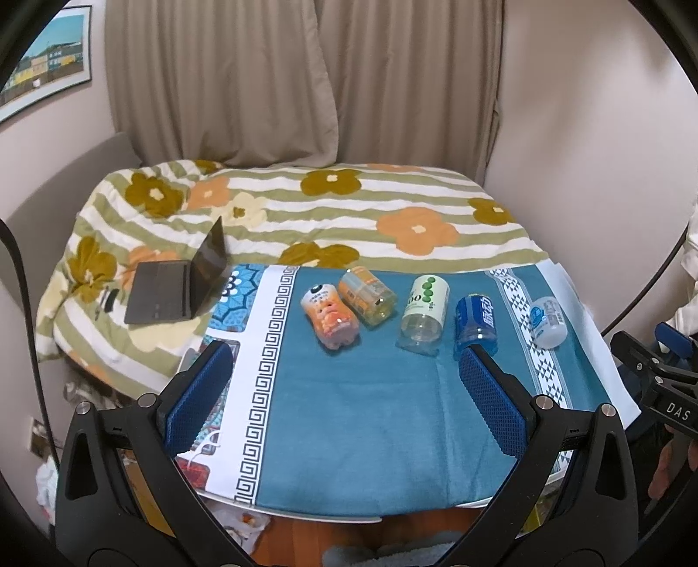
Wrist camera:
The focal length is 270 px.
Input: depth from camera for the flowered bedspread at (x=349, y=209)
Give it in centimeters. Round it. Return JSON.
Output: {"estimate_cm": 100}
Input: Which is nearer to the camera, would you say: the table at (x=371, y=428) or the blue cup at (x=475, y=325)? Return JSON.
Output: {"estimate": "table"}
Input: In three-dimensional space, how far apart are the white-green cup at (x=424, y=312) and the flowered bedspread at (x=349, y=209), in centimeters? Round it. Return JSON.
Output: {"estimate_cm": 71}
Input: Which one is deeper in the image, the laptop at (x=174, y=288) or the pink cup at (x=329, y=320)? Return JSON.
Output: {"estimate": "laptop"}
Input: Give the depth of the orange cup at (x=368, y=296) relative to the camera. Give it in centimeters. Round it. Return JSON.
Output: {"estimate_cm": 38}
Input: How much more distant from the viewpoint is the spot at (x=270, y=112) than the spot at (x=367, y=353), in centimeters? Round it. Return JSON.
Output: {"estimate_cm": 81}
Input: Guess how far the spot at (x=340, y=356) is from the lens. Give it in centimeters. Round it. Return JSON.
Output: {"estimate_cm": 37}
